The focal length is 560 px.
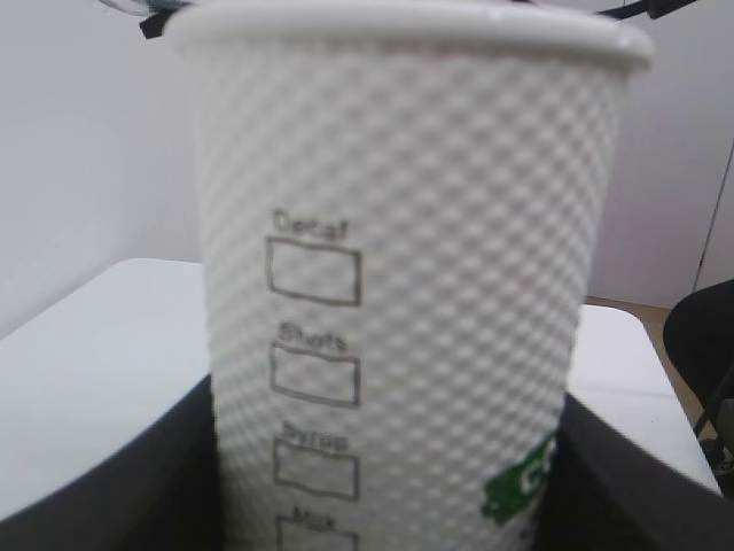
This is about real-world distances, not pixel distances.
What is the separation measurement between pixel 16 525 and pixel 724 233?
219.8 centimetres

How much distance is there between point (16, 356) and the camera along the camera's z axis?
1.700 feet

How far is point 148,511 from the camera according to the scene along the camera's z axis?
7.0 centimetres

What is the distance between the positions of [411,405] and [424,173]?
0.099 feet

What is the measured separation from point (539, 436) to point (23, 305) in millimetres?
616

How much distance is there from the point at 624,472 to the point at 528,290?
1.17 inches

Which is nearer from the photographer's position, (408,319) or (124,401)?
(408,319)

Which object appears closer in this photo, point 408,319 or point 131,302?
point 408,319

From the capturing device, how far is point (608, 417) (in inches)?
18.10

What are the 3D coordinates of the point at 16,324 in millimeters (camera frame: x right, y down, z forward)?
(-349, 67, 568)

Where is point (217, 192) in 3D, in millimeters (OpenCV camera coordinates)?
(-20, -9, 75)

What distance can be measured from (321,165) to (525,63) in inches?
0.98

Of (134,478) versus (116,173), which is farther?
(116,173)

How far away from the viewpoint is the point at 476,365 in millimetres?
73

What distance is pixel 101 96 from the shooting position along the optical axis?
2.092ft

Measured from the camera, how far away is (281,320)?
0.241 feet

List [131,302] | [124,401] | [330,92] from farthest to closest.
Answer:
[131,302], [124,401], [330,92]

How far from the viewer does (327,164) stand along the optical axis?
0.07 meters

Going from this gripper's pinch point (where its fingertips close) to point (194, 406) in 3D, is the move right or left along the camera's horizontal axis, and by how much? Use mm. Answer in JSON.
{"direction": "left", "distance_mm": 32}

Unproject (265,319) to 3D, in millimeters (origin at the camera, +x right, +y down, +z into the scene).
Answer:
(-13, 8, 75)

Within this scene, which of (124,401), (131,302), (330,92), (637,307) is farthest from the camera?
(637,307)

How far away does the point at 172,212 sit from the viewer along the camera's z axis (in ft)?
2.65

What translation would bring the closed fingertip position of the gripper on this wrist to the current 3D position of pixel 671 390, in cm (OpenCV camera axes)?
(26.2, 8.5, 37.5)

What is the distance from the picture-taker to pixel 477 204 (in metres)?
0.07

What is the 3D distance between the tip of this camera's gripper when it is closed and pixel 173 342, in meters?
0.47

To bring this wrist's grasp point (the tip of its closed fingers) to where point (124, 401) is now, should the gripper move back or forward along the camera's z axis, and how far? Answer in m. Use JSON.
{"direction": "forward", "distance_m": 0.341}

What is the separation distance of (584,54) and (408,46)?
0.02 meters
